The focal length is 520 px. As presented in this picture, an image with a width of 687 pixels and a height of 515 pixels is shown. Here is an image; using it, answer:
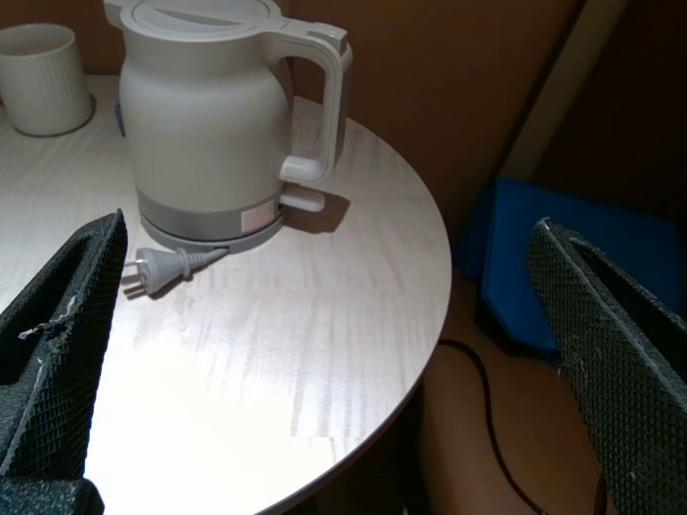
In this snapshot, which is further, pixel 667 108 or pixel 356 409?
pixel 667 108

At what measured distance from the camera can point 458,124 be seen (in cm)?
80.6

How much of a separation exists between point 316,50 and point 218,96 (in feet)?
0.240

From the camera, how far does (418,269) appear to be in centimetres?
43.4

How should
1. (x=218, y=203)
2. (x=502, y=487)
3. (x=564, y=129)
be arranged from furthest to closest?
(x=564, y=129)
(x=502, y=487)
(x=218, y=203)

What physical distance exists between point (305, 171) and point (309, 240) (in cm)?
6.7

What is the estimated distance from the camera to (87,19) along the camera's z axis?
630 mm

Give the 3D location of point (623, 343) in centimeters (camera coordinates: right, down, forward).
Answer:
(4.6, 1.4, 9.0)

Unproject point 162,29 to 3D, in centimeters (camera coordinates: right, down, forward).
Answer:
(-12.1, -15.3, 33.6)

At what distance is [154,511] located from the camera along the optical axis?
0.291 m

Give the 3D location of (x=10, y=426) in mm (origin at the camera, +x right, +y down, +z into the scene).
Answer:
(-44, 22, 65)

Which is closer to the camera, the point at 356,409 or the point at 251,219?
the point at 356,409

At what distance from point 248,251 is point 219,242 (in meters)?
0.026

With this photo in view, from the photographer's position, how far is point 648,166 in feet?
2.612

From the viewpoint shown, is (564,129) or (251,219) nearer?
(251,219)

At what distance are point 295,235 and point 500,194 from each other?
0.409m

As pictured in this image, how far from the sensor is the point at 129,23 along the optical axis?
1.115ft

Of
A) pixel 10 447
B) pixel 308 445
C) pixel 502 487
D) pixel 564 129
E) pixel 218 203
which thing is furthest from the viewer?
pixel 564 129

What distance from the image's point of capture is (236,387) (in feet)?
1.157

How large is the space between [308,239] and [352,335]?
10.8cm

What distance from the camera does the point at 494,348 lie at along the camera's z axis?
78.7 centimetres

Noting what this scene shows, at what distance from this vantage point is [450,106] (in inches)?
30.71

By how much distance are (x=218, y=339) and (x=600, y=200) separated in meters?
0.707
